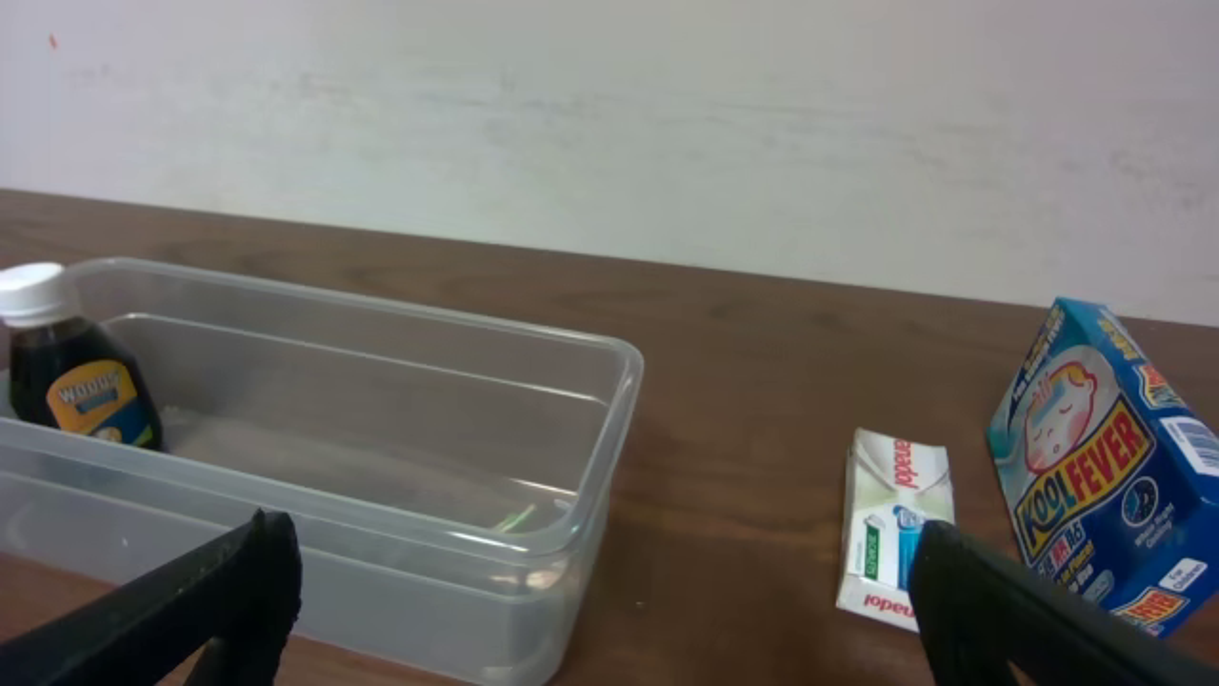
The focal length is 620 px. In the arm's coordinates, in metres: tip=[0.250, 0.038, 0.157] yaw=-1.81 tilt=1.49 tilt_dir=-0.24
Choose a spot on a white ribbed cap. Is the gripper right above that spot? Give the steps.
White ribbed cap: at (35, 294)
Going straight down, the gripper lands: below the image
Gap right in the image ~ -0.261 m
Gap up in the image ~ 0.187 m
Image right, in the arm's axes = (cos(yaw), sin(yaw)) = (cos(-1.81), sin(-1.81)) = (-0.237, -0.972)
Image up, in the arm's axes = (-sin(yaw), cos(yaw)) = (0.972, -0.237)
Move = gap right * image right + gap up * image up = -0.261 * (-0.237, -0.972) + 0.187 * (0.972, -0.237) = (0.244, 0.209) m
New position = tip + move = (0.250, 0.038) + (0.244, 0.209) = (0.494, 0.247) m
Distance to move = sqrt(0.244**2 + 0.209**2) = 0.321 m
Lined up (within 0.02 m)? 0.321 >= 0.02, so no
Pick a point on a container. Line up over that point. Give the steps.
Container: at (408, 422)
Going straight down, the gripper lands: below the image
Gap right in the image ~ -0.112 m
Gap up in the image ~ 0.218 m
Image right, in the arm's axes = (cos(yaw), sin(yaw)) = (cos(-1.81), sin(-1.81)) = (-0.237, -0.972)
Image up, in the arm's axes = (-sin(yaw), cos(yaw)) = (0.972, -0.237)
Move = gap right * image right + gap up * image up = -0.112 * (-0.237, -0.972) + 0.218 * (0.972, -0.237) = (0.238, 0.057) m
New position = tip + move = (0.250, 0.038) + (0.238, 0.057) = (0.488, 0.095) m
Distance to move = sqrt(0.238**2 + 0.057**2) = 0.245 m
Lined up before the move (within 0.02 m)? 0.245 >= 0.02, so no
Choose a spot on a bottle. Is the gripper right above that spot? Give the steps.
Bottle: at (79, 391)
Going straight down, the gripper lands: below the image
Gap right in the image ~ -0.257 m
Gap up in the image ~ 0.182 m
Image right, in the arm's axes = (cos(yaw), sin(yaw)) = (cos(-1.81), sin(-1.81)) = (-0.237, -0.972)
Image up, in the arm's axes = (-sin(yaw), cos(yaw)) = (0.972, -0.237)
Move = gap right * image right + gap up * image up = -0.257 * (-0.237, -0.972) + 0.182 * (0.972, -0.237) = (0.238, 0.207) m
New position = tip + move = (0.250, 0.038) + (0.238, 0.207) = (0.488, 0.245) m
Distance to move = sqrt(0.238**2 + 0.207**2) = 0.315 m
Lined up (within 0.02 m)? 0.315 >= 0.02, so no
